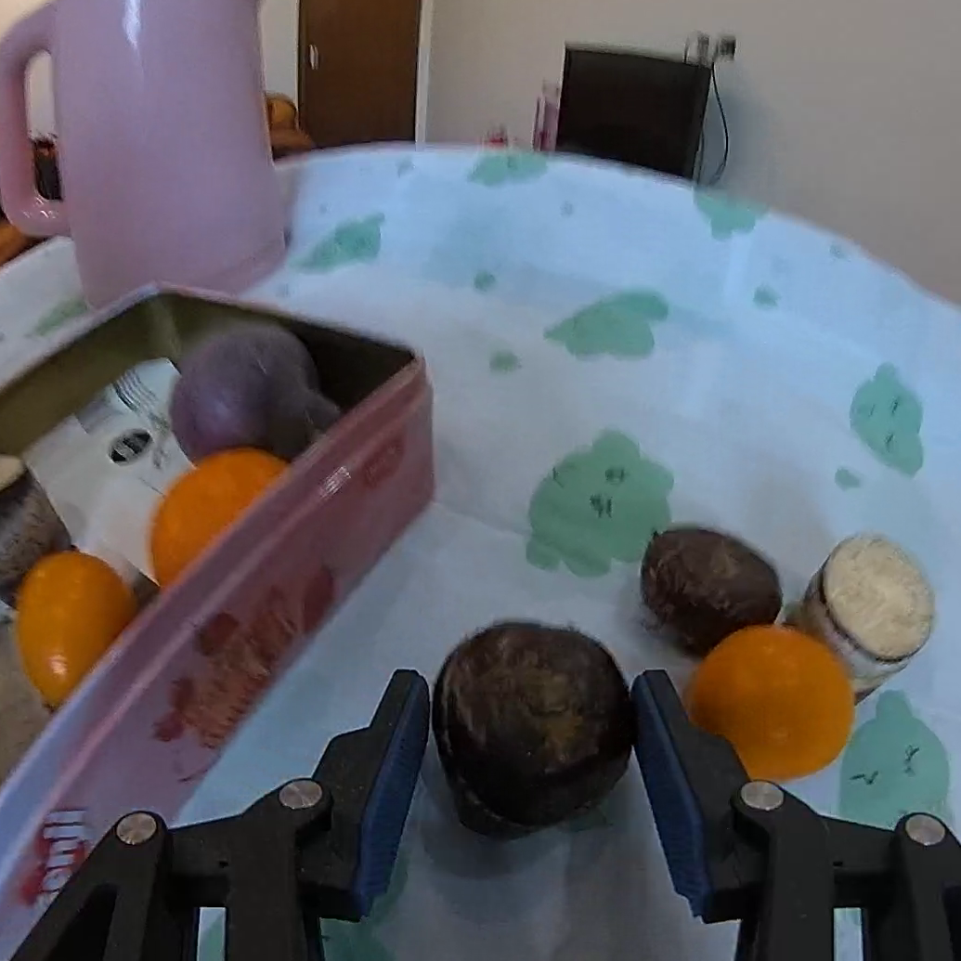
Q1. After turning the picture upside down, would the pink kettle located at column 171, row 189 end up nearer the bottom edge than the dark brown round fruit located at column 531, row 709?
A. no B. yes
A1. B

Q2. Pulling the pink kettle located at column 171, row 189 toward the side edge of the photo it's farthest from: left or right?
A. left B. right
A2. B

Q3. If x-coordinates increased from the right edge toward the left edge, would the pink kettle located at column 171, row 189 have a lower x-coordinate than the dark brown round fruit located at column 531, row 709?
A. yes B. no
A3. B

